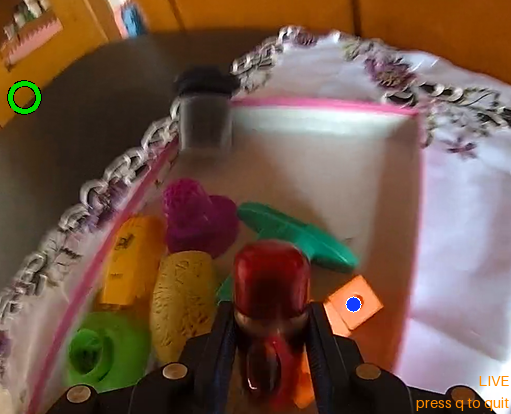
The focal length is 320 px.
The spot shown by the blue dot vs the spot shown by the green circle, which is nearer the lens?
the spot shown by the blue dot

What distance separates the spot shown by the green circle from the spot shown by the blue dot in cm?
190.9 cm

